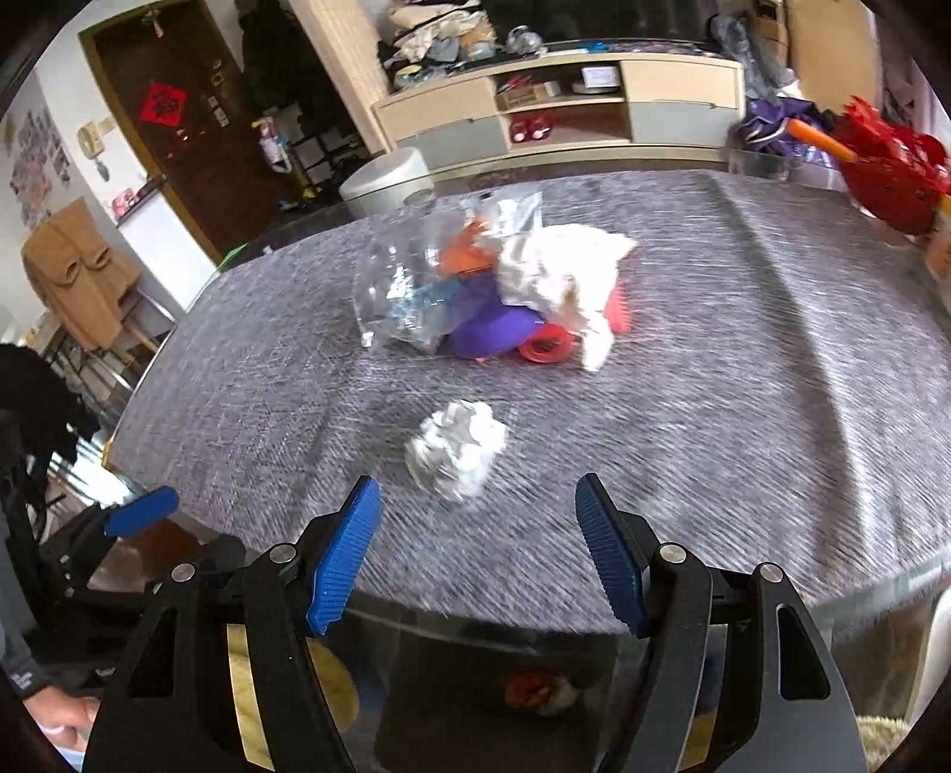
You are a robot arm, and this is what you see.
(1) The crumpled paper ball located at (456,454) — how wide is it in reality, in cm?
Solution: 4.0 cm.
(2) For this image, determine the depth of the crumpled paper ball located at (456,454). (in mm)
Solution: 159 mm.
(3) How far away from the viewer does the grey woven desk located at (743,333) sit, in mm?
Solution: 174 mm.
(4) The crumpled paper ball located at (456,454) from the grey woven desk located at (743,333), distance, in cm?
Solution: 18.1 cm.
